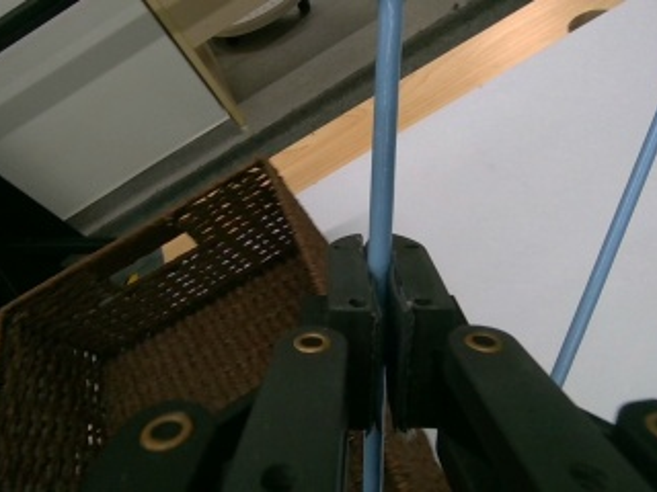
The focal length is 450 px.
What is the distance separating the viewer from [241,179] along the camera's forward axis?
1.151 ft

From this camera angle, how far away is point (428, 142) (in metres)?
0.45

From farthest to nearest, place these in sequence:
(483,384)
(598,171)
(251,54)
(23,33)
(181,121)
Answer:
(251,54)
(181,121)
(23,33)
(598,171)
(483,384)

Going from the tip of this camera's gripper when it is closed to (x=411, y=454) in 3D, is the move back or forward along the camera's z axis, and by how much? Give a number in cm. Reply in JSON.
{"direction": "forward", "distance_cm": 12.6}

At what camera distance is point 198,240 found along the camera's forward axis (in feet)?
1.25

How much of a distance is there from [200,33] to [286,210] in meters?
1.20

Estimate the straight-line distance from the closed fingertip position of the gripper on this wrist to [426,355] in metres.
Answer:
0.04

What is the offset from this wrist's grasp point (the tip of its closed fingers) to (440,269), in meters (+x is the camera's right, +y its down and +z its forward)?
(0.085, 0.012, 0.261)

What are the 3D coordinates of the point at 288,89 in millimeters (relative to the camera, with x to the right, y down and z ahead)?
(-137, -537, 1520)

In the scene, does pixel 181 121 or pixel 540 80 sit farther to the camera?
pixel 181 121

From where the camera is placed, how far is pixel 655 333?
296 mm

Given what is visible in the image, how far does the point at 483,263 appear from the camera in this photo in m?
0.36

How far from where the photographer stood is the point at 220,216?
37.1 cm

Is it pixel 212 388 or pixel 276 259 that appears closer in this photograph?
pixel 212 388

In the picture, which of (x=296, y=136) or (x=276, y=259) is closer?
(x=276, y=259)

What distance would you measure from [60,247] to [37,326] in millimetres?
1021

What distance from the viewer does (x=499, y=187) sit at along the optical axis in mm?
393

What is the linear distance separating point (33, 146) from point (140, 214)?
0.35m

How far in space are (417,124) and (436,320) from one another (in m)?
0.42

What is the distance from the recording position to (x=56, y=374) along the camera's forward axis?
382 mm

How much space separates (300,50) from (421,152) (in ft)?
4.39

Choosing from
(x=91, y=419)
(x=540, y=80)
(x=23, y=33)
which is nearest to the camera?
(x=91, y=419)

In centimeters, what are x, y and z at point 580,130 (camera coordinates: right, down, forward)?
(22.2, -10.3, 39.2)

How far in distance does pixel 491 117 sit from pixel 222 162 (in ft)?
3.76

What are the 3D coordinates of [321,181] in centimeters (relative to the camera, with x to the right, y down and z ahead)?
(-0.8, -6.8, 47.0)

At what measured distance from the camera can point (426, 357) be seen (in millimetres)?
79

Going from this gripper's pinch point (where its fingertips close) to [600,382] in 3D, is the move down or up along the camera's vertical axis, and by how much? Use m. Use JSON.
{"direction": "down", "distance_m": 0.083}
